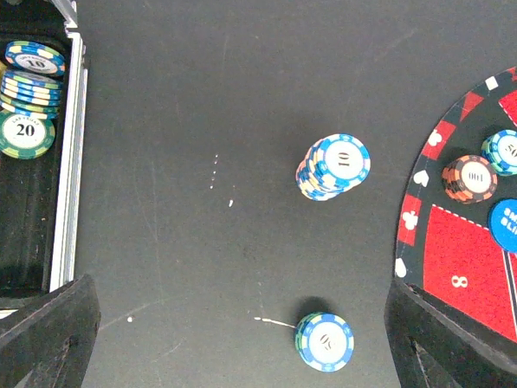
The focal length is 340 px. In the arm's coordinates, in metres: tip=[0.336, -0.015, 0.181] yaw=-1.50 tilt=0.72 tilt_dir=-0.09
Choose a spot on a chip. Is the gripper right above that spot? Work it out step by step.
Chip: at (23, 137)
Going straight down, the gripper lands at: (212, 284)
Offset right in the image ~ -0.141 m
Offset up in the image ~ 0.101 m
Image right, in the arm's axes = (cos(yaw), sin(yaw)) = (cos(-1.50), sin(-1.50)) = (0.071, -0.997)
Image up, in the arm's axes = (-sin(yaw), cos(yaw)) = (0.997, 0.071)
Move = offset right * image right + offset up * image up = -0.141 * (0.071, -0.997) + 0.101 * (0.997, 0.071) = (0.091, 0.148) m
New position = tip + move = (0.336, -0.015) + (0.091, 0.148) = (0.427, 0.133) m
Length of the move = sqrt(0.091**2 + 0.148**2) = 0.174 m
Lined up (within 0.02 m)? 0.174 >= 0.02, so no
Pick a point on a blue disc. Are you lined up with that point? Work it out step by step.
Blue disc: at (502, 219)
Going straight down, the gripper lands at: (212, 284)
Offset right in the image ~ 0.255 m
Offset up in the image ~ 0.055 m
Image right, in the arm's axes = (cos(yaw), sin(yaw)) = (cos(-1.50), sin(-1.50)) = (0.071, -0.997)
Image up, in the arm's axes = (-sin(yaw), cos(yaw)) = (0.997, 0.071)
Move = offset right * image right + offset up * image up = 0.255 * (0.071, -0.997) + 0.055 * (0.997, 0.071) = (0.073, -0.250) m
New position = tip + move = (0.336, -0.015) + (0.073, -0.250) = (0.409, -0.265) m
Length of the move = sqrt(0.073**2 + (-0.250)**2) = 0.260 m
Lined up (within 0.02 m)? 0.260 >= 0.02, so no
